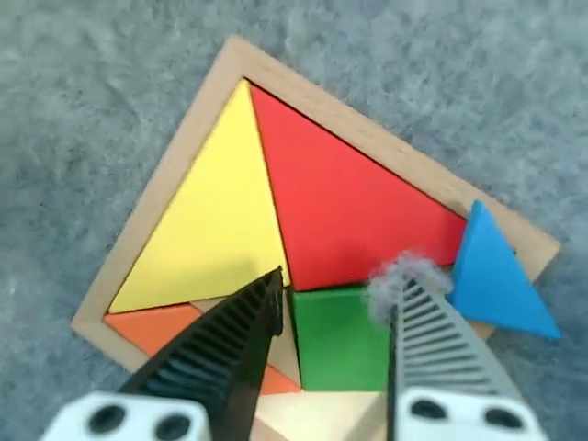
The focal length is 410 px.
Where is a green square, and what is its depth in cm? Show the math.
Position in the image: (335, 339)
Edge pixels: (336, 288), (348, 390)
Size in the image = sqrt((348 - 336)^2 + (390 - 288)^2) = 103 px
Actual size ≈ 3.6 cm
Distance = focal length * actual size / size in the image = 410 * 3.6 / 103 = 14.3 cm
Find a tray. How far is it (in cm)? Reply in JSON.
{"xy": [181, 161], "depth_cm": 14.2}
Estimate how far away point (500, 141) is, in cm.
13.3
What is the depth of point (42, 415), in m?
0.174
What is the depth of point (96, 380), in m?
0.168
